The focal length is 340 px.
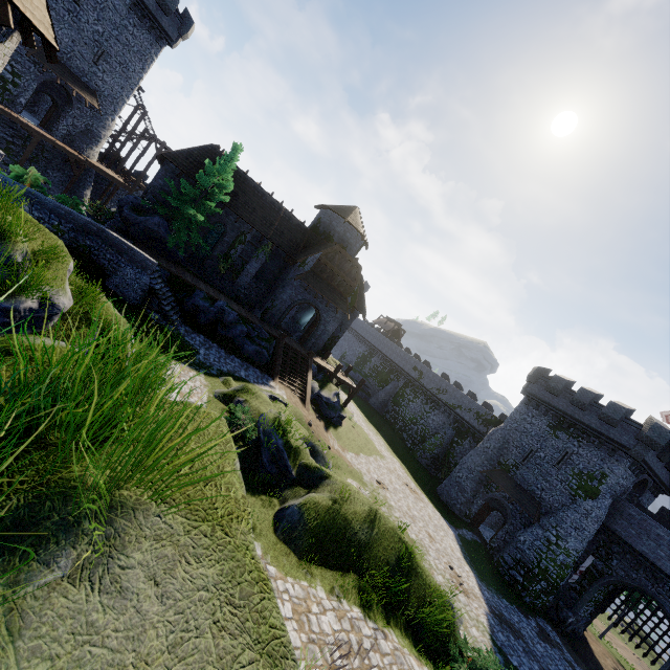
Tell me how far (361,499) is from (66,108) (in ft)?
136

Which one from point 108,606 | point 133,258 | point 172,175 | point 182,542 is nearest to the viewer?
point 108,606

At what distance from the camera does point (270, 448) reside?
11.7m

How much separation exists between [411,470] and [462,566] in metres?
13.1

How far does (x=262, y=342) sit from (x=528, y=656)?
24259 millimetres

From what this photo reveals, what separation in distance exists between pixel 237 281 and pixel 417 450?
3010cm

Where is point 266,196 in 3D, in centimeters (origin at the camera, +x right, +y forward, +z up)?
(-599, 2927, 1212)

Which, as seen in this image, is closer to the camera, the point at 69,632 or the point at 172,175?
the point at 69,632

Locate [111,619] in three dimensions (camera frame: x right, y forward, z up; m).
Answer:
(-0.92, 1.38, -1.17)

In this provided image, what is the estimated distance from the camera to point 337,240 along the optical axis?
104 feet

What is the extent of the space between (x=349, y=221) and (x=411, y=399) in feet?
97.0

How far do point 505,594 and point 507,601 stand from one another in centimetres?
100

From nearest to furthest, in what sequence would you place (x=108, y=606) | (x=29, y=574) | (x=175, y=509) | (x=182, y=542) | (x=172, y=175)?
1. (x=29, y=574)
2. (x=108, y=606)
3. (x=182, y=542)
4. (x=175, y=509)
5. (x=172, y=175)

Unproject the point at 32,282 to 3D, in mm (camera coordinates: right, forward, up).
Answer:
(-6061, 6723, 1061)

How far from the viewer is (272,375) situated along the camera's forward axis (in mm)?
23984

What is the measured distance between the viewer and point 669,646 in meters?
24.2

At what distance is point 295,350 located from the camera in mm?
27469

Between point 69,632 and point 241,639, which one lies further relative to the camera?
point 241,639

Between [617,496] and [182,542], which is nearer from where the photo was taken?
[182,542]

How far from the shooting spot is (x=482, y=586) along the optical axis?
22.4m

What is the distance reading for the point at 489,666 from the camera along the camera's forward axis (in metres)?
9.71

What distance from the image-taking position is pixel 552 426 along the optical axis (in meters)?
31.5

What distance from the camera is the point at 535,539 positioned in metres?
27.4
